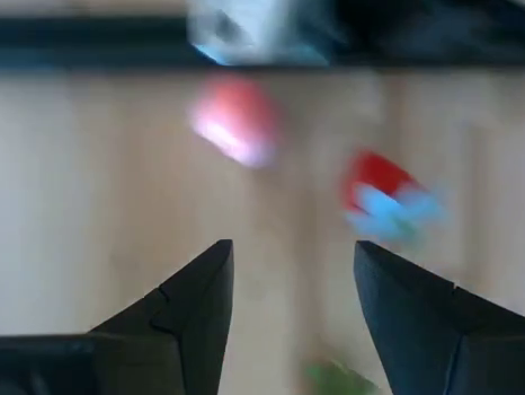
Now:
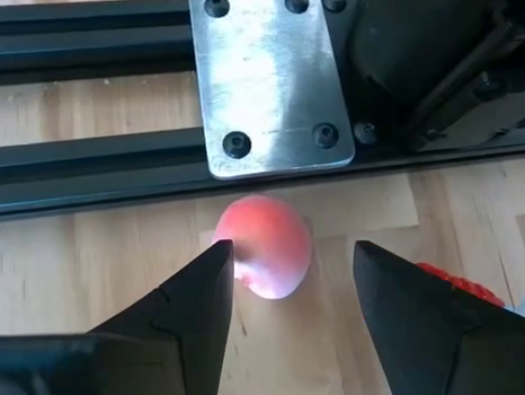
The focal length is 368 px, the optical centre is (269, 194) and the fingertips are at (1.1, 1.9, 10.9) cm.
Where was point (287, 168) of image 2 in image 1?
[269, 60]
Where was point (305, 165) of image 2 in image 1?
[284, 59]
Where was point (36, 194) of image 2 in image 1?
[50, 58]
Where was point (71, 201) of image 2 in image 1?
[83, 67]
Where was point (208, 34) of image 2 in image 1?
out of view
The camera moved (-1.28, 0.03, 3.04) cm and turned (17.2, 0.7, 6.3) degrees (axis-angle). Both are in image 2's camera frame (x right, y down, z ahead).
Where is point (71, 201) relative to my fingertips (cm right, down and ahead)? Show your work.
In image 1: (83, 67)
Lens distortion: small
Without the rotation = (83, 67) rotated by (-17.2, -0.7, -6.3) degrees = (80, 202)
Parallax in x = 80 − 71 = 9 px, too small to triangulate
Depth ≈ 12.2 cm
Right of the camera = (x − centre x) × depth / focal length = (71 − 269) × 12.2 / 368 = -6.6 cm
Down from the camera = (y − centre y) × depth / focal length = (201 − 194) × 12.2 / 368 = 0.2 cm
From the fingertips = (right, down, depth) − fingertips = (-6.6, 0.2, 12.2) − (1.1, 1.9, 10.9) = (-7.7, -1.7, 1.3) cm
If I closed now, would that point be between the fingertips? no
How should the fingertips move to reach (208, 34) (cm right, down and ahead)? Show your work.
In image 1: out of view, so can't triangulate
Depth ≈ 13.2 cm
Right of the camera = (x − centre x) × depth / focal length = (208 − 269) × 13.2 / 368 = -2.2 cm
Down from the camera = (y − centre y) × depth / focal length = (34 − 194) × 13.2 / 368 = -5.7 cm
From the fingertips = (right, down, depth) − fingertips = (-2.2, -5.7, 13.2) − (1.1, 1.9, 10.9) = (-3.3, -7.6, 2.3) cm
If I closed now, would that point be between the fingertips? no
